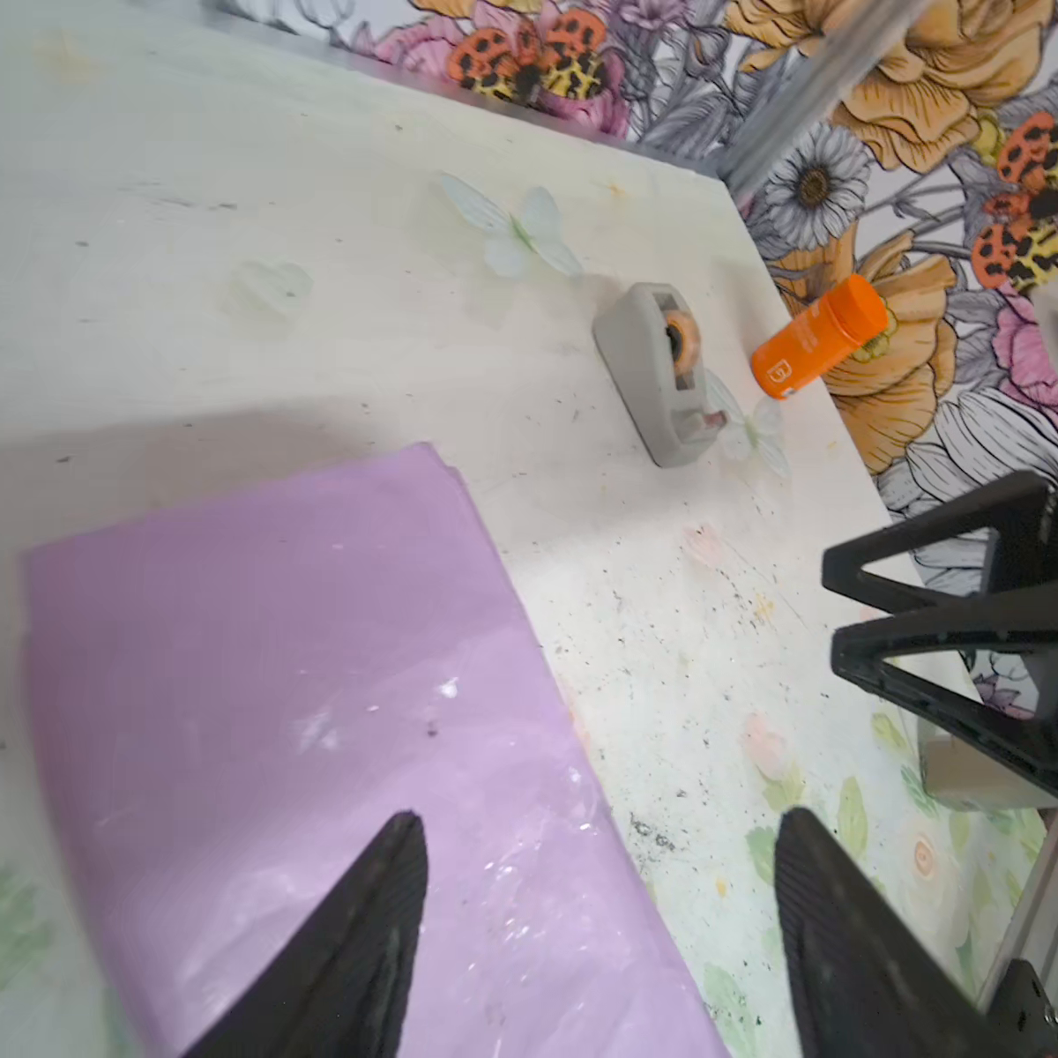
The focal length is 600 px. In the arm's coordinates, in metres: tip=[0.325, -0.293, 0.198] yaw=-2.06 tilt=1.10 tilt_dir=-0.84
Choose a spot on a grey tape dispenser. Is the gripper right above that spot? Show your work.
Grey tape dispenser: pixel (659, 376)
Spot straight below the gripper: (326, 873)
Gap right in the picture ≈ 0.149 m
Gap up in the picture ≈ 0.278 m
Picture right, in the arm's axes = (cos(yaw), sin(yaw)) = (cos(-2.06), sin(-2.06)) = (-0.470, -0.883)
Picture up, in the arm's axes = (-sin(yaw), cos(yaw)) = (0.883, -0.470)
Move = gap right * picture right + gap up * picture up = 0.149 * (-0.470, -0.883) + 0.278 * (0.883, -0.470) = (0.175, -0.262) m
Goal = tip + move = (0.325, -0.293) + (0.175, -0.262) = (0.500, -0.555) m
Distance to move = sqrt(0.175^2 + (-0.262)^2) = 0.315 m
Lined up (within 0.02 m)? 0.315 >= 0.02, so no
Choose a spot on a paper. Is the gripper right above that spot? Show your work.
Paper: pixel (291, 686)
Spot straight below the gripper: (326, 873)
Gap right in the picture ≈ -0.037 m
Gap up in the picture ≈ 0.044 m
Picture right, in the arm's axes = (cos(yaw), sin(yaw)) = (cos(-2.06), sin(-2.06)) = (-0.470, -0.883)
Picture up, in the arm's axes = (-sin(yaw), cos(yaw)) = (0.883, -0.470)
Move = gap right * picture right + gap up * picture up = -0.037 * (-0.470, -0.883) + 0.044 * (0.883, -0.470) = (0.056, 0.012) m
Goal = tip + move = (0.325, -0.293) + (0.056, 0.012) = (0.381, -0.281) m
Distance to move = sqrt(0.056^2 + 0.012^2) = 0.057 m
Lined up (within 0.02 m)? 0.057 >= 0.02, so no
